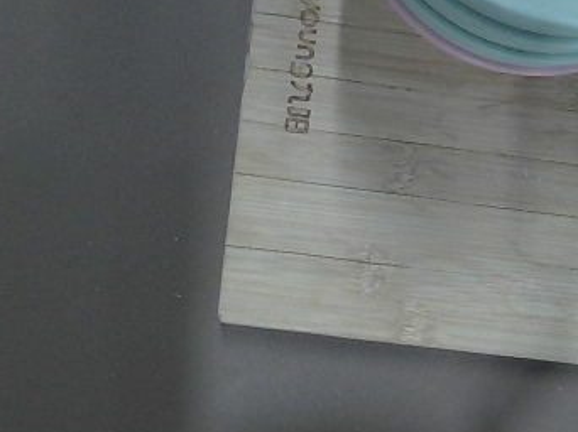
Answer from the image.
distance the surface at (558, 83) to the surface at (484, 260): 82mm.
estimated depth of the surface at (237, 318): 334mm.
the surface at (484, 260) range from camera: 328mm.
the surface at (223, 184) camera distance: 349mm.
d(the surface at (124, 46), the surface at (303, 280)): 128mm.
